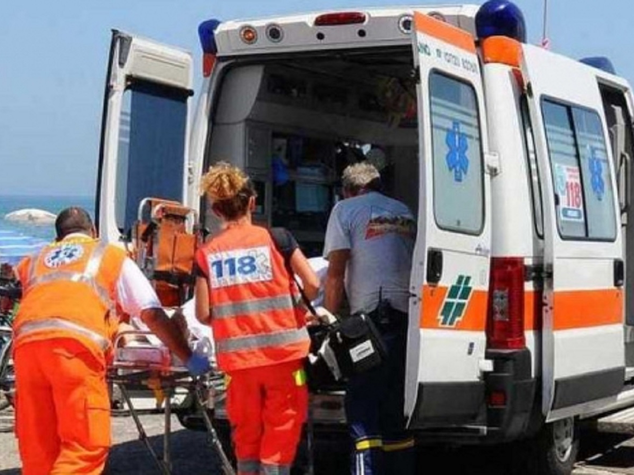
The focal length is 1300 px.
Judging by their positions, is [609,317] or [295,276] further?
[609,317]

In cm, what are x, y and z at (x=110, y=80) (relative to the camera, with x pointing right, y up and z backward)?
(-110, 84, -690)

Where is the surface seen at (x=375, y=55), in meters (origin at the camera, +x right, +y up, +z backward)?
(0.31, 0.98, -7.00)

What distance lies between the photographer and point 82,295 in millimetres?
5348

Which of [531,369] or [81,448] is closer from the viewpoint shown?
[81,448]

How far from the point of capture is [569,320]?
654 cm

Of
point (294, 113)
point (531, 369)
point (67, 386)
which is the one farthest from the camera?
point (294, 113)

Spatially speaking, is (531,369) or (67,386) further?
(531,369)

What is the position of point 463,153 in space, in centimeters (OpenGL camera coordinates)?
(68, 39, -600)

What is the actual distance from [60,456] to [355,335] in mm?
1471

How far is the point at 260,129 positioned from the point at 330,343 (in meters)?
2.29

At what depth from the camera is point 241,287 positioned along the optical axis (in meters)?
5.76

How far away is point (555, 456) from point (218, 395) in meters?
1.93

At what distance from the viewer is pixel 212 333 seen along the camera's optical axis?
594cm

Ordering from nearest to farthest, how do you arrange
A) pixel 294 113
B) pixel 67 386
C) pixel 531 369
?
pixel 67 386 → pixel 531 369 → pixel 294 113

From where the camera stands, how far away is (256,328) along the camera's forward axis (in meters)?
5.72

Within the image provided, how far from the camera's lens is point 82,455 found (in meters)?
5.15

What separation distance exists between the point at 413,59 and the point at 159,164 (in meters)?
2.03

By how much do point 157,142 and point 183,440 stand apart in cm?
284

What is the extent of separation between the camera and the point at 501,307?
6198mm

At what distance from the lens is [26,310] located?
5356 millimetres

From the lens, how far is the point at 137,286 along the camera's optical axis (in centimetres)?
545

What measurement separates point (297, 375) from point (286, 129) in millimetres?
2920
